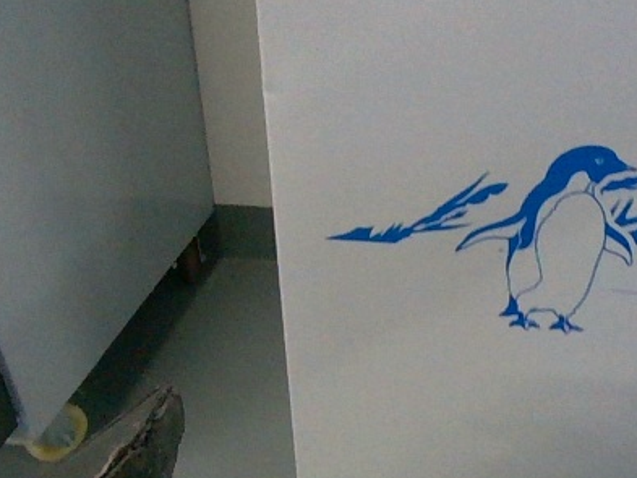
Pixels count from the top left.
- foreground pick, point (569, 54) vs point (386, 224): point (569, 54)
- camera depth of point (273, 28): 35 centimetres
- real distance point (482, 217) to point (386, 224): 6 centimetres
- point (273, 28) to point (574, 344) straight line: 25 centimetres
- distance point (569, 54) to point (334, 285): 19 centimetres
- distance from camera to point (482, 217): 36 centimetres
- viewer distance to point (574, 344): 38 centimetres
